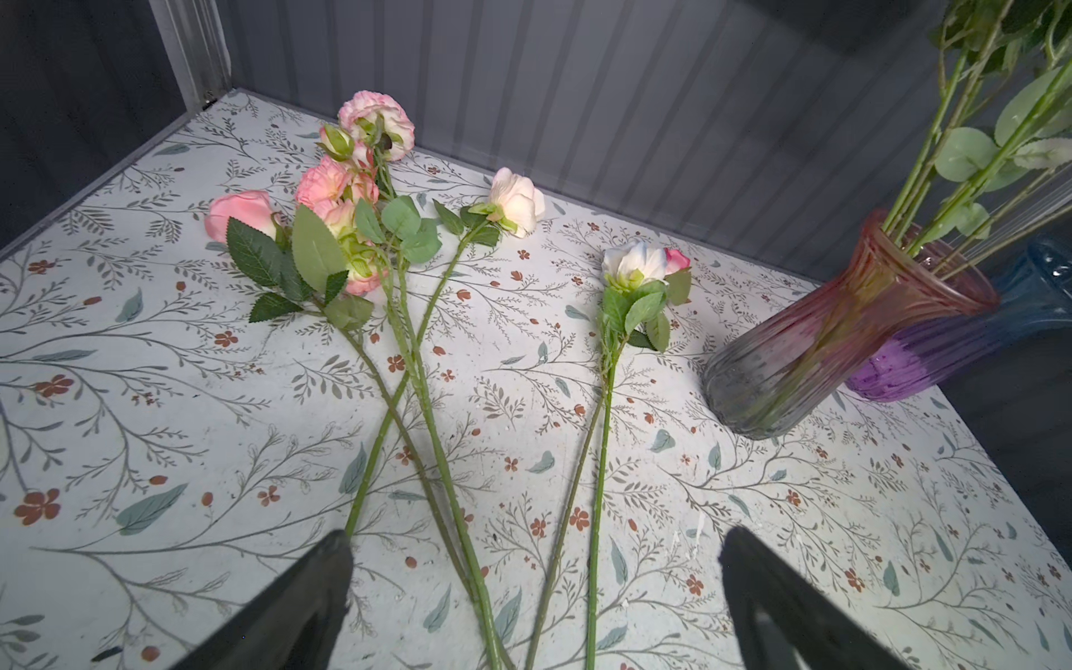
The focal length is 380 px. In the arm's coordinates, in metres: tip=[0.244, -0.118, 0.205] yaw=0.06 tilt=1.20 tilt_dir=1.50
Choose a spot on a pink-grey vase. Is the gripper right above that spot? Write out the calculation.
Pink-grey vase: pixel (813, 359)
Going straight down, the gripper lands at: (438, 632)
Offset right in the image ≈ 0.286 m
Offset up in the image ≈ 0.177 m
Image right, in the arm's axes = (cos(yaw), sin(yaw)) = (cos(0.06), sin(0.06)) = (0.998, 0.060)
Image up, in the arm's axes = (-sin(yaw), cos(yaw)) = (-0.060, 0.998)
Move = offset right × image right + offset up × image up = 0.286 × (0.998, 0.060) + 0.177 × (-0.060, 0.998) = (0.275, 0.194) m
Goal = tip + move = (0.244, -0.118) + (0.275, 0.194) = (0.519, 0.076) m
Distance to move = √(0.275² + 0.194²) = 0.337 m
Lined up (within 0.02 m)? 0.337 ≥ 0.02, so no
